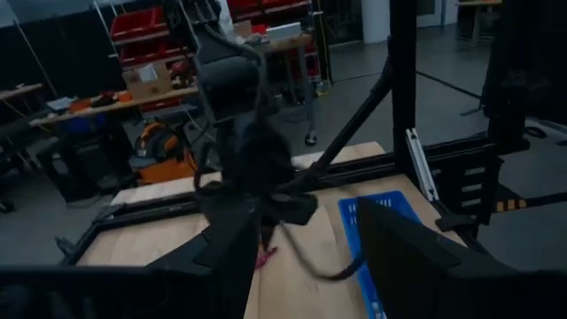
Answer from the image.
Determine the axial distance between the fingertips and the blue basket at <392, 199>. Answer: Around 35.8 centimeters forward.
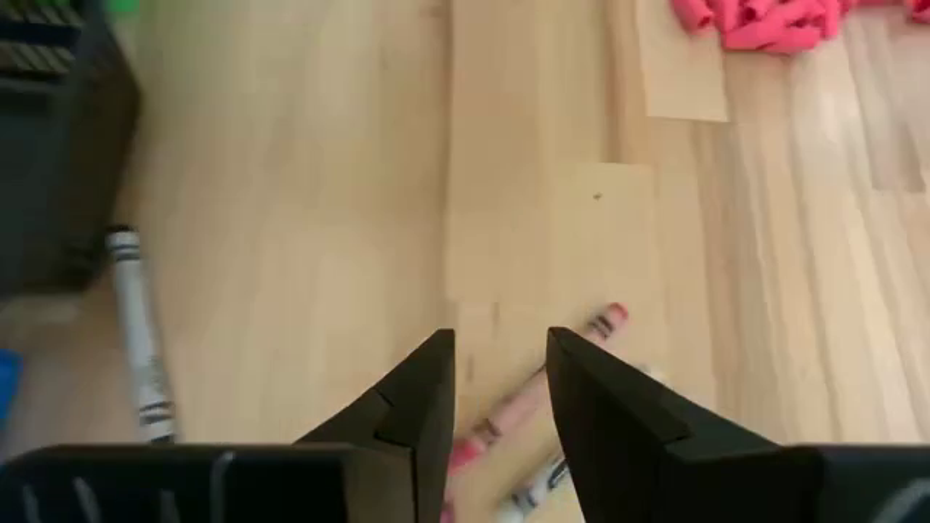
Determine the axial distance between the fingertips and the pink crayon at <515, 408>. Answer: Around 5.3 centimeters forward.
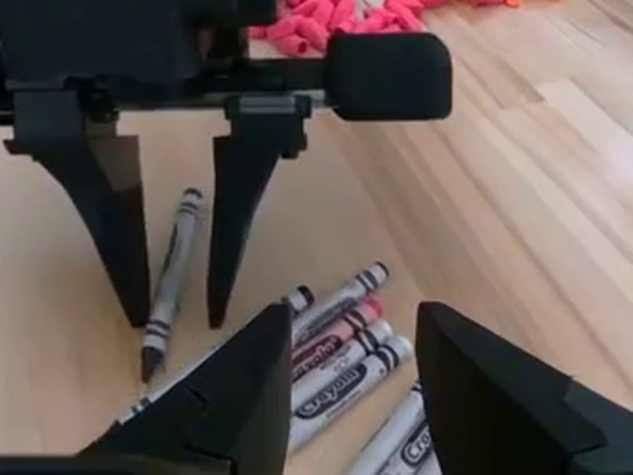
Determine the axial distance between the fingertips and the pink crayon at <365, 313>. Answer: Around 10.9 centimeters forward.
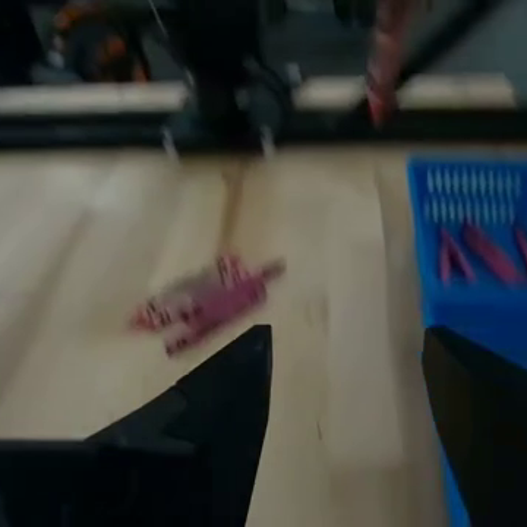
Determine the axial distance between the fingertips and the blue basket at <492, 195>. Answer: Around 29.4 centimeters forward.
